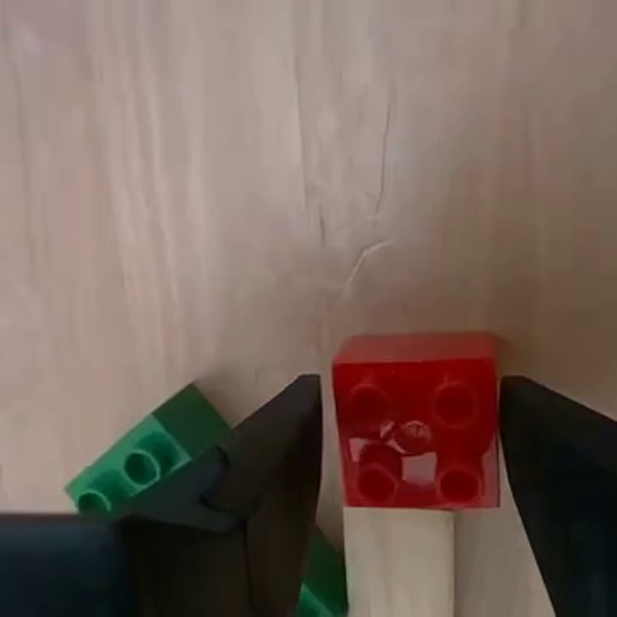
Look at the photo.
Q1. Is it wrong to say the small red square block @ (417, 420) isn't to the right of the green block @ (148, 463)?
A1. Yes.

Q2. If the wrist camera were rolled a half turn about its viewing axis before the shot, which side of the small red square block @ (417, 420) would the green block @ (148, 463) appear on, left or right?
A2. Right.

